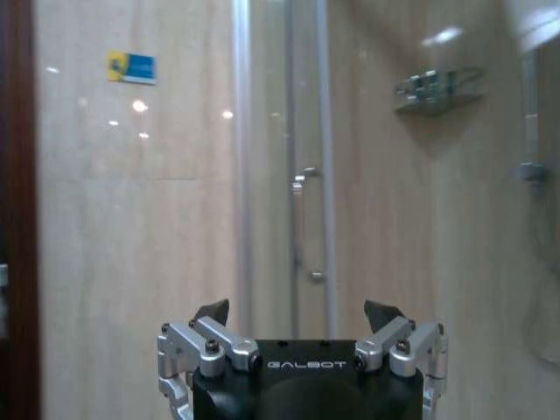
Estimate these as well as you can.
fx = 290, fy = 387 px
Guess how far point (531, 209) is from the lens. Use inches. About 33.4 inches.
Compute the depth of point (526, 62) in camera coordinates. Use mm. That's 866 millimeters.
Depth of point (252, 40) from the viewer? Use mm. About 891 millimeters.
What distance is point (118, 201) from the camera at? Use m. Approximately 0.773 meters.
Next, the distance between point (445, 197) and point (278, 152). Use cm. Roughly 71.1 centimeters in a straight line.
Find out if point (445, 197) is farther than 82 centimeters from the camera Yes.
